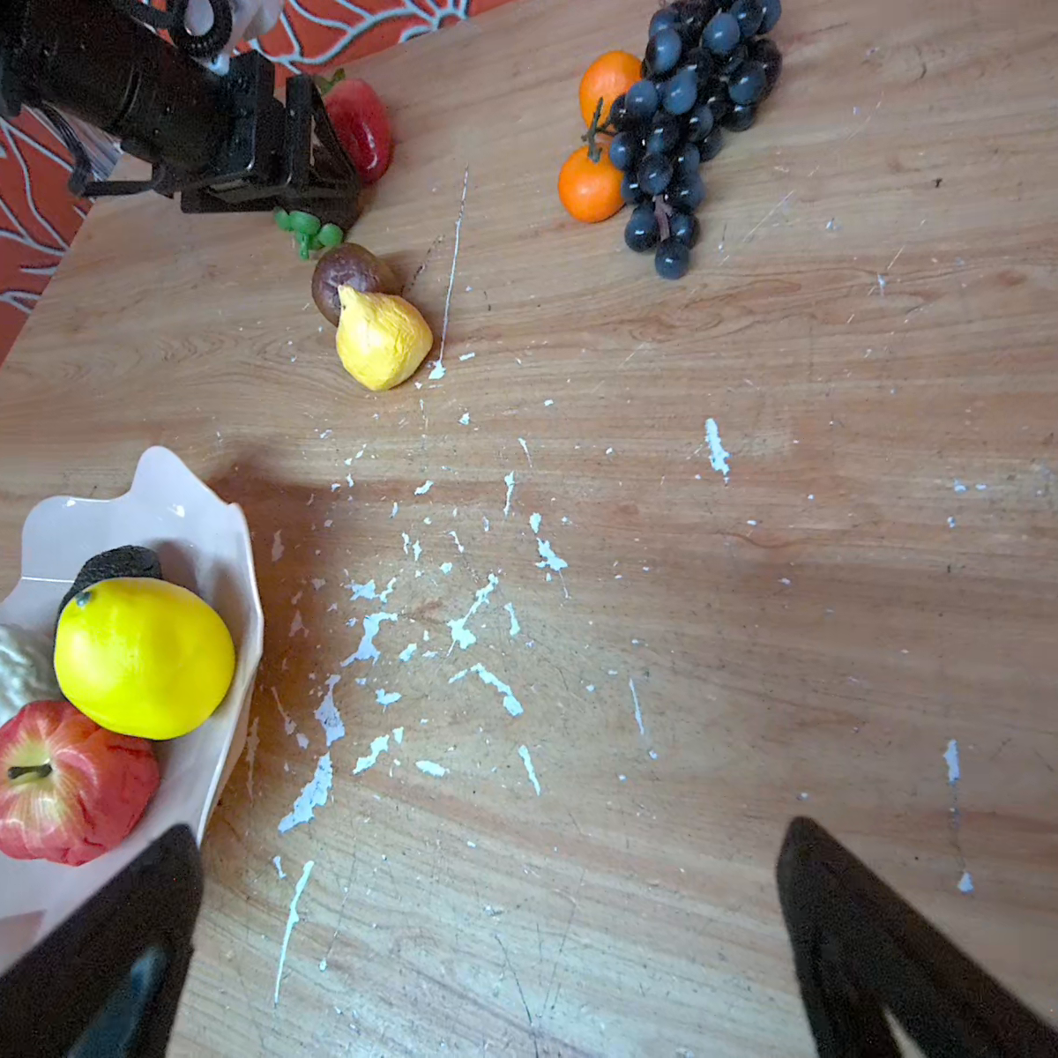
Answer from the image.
The horizontal direction the yellow fruit seen at (384, 339) must move in the image to reach the large lemon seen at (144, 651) is left.
the on-screen vertical direction for getting the large lemon to the yellow fruit seen at (384, 339) is up
